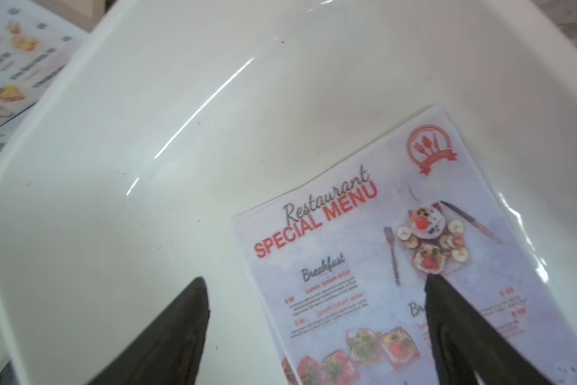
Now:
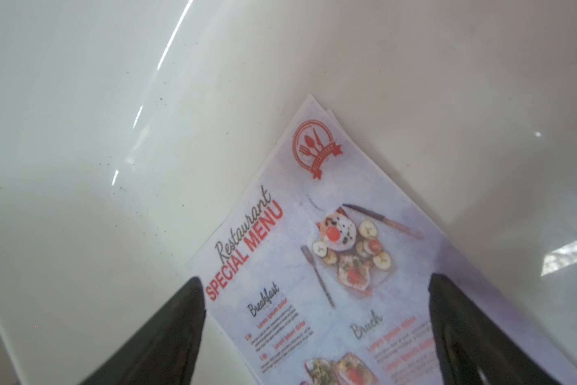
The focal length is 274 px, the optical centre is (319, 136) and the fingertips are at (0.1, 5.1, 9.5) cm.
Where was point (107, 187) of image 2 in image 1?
[124, 194]
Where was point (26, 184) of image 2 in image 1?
[55, 186]
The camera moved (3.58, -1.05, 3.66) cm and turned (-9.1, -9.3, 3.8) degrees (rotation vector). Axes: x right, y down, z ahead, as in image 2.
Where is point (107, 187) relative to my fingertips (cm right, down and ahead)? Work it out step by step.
Match in image 1: (124, 194)
Lens distortion: small
Without the rotation = (124, 194) rotated by (9.1, 9.3, -3.8) degrees = (190, 156)
Disparity in x = 190 - 107 = 83 px
Pixels from centre = 190 - 319 = -129 px
Depth = (focal length * move right - pixels from centre * move ahead) / disparity = (274 * 3.58 - (-129) * 3.66) / 83 = (980.92 - (-472.14)) / 83 = 1453.06 / 83 = 17.5 cm
Right of the camera ≈ -13.5 cm
Down from the camera ≈ 3.0 cm
Offset = (right, down, depth) - fingertips = (-13.5, 3.0, 17.5) - (0.1, 5.1, 9.5) = (-13.6, -2.1, 8.0) cm
If I closed now, would that point be between the fingertips? no
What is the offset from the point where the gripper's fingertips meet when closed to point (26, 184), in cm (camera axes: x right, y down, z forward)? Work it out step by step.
Match in image 1: (55, 186)
Lens distortion: small
Without the rotation = (55, 186) rotated by (9.1, 9.3, -3.8) degrees = (135, 152)
Disparity in x = 135 - 26 = 109 px
Pixels from centre = 135 - 319 = -184 px
Depth = (focal length * move right - pixels from centre * move ahead) / disparity = (274 * 3.58 - (-184) * 3.66) / 109 = (980.92 - (-673.44)) / 109 = 1654.36 / 109 = 15.2 cm
Right of the camera ≈ -16.3 cm
Down from the camera ≈ 2.5 cm
Offset = (right, down, depth) - fingertips = (-16.3, 2.5, 15.2) - (0.1, 5.1, 9.5) = (-16.4, -2.6, 5.7) cm
If I closed now, would that point be between the fingertips? no
